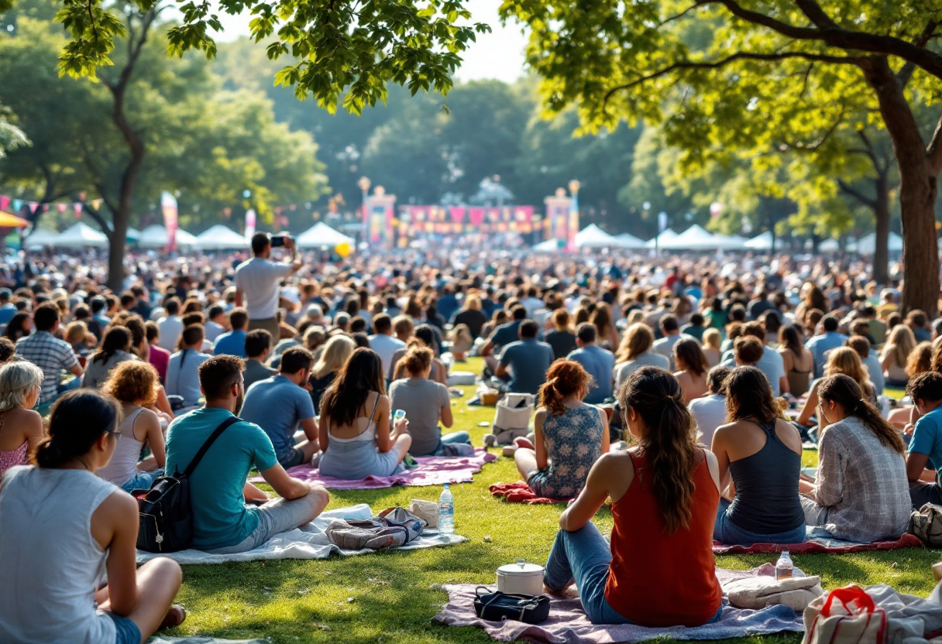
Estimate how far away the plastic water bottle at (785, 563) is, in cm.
490.2
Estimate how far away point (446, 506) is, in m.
6.586
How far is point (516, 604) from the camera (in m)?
4.672
